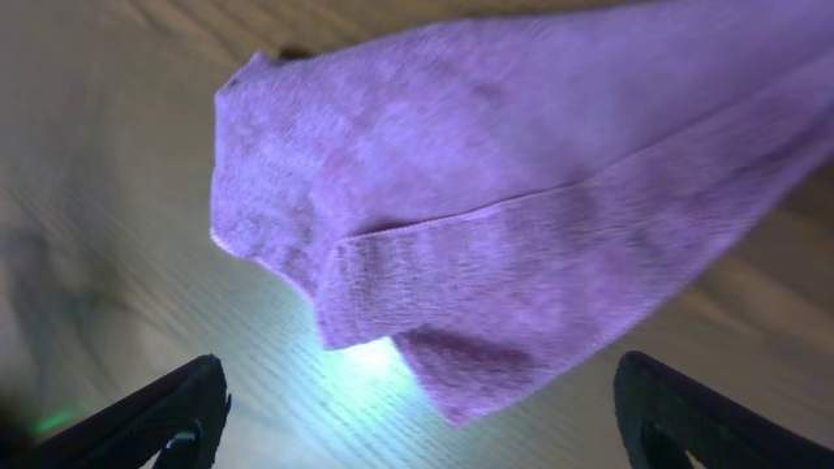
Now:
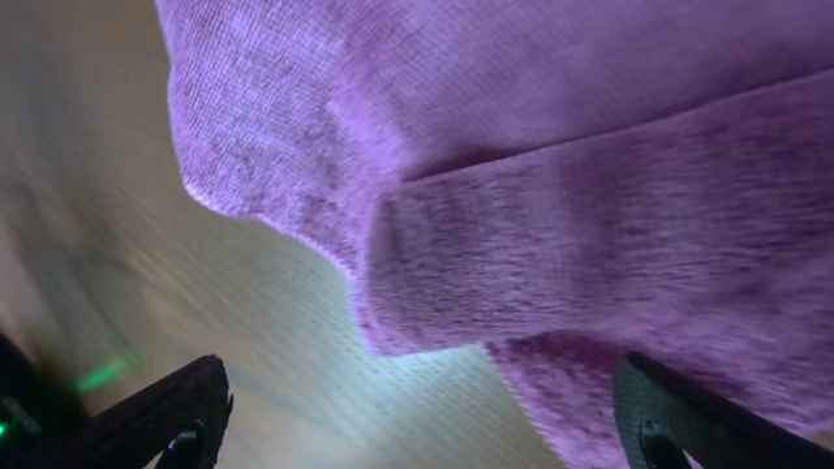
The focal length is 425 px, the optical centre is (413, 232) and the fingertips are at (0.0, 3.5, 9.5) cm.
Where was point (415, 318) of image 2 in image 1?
[351, 315]
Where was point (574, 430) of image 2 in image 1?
[440, 384]
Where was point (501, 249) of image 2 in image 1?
[399, 275]
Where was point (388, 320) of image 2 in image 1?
[336, 317]
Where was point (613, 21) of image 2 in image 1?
[454, 165]
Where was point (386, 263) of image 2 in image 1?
[336, 281]
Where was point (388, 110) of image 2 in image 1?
[344, 199]
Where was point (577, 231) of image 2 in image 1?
[438, 265]
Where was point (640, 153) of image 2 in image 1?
[465, 226]
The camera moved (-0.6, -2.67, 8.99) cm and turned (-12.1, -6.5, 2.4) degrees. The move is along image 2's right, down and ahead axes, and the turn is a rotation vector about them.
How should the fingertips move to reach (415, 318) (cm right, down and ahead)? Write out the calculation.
Same point in image 1: (351, 315)
Lens distortion: small
Without the rotation = (351, 315) rotated by (12.1, 6.5, -2.4) degrees = (402, 225)
Shift in y = 225 − 318 = -93 px
Pixels from centre = 225 − 232 = -7 px
Depth = (focal length × move down − pixels from centre × move ahead) / shift = (425 × (-2.67) − (-7) × 8.99) / (-93) = (-1134.75 − (-62.93)) / (-93) = -1071.82 / (-93) = 11.5 cm
Right of the camera = (x − centre x) × depth / focal length = (415 − 413) × 11.5 / 425 = 0.1 cm
Down from the camera = (y − centre y) × depth / focal length = (318 − 232) × 11.5 / 425 = 2.3 cm
Offset = (right, down, depth) − fingertips = (0.1, 2.3, 11.5) − (0.0, 3.5, 9.5) = (0.1, -1.2, 2.0) cm
Between the fingers? no
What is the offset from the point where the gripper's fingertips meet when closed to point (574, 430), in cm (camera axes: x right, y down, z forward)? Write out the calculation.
Same point in image 1: (440, 384)
Lens distortion: small
Without the rotation = (440, 384) rotated by (12.1, 6.5, -2.4) degrees = (491, 288)
Shift in y = 288 − 430 = -142 px
Pixels from centre = 288 − 232 = 56 px
Depth = (focal length × move down − pixels from centre × move ahead) / shift = (425 × (-2.67) − 56 × 8.99) / (-142) = (-1134.75 − 503.44) / (-142) = -1638.19 / (-142) = 11.5 cm
Right of the camera = (x − centre x) × depth / focal length = (574 − 413) × 11.5 / 425 = 4.4 cm
Down from the camera = (y − centre y) × depth / focal length = (430 − 232) × 11.5 / 425 = 5.4 cm
Offset = (right, down, depth) − fingertips = (4.4, 5.4, 11.5) − (0.0, 3.5, 9.5) = (4.4, 1.9, 2.0) cm
Between the fingers? no
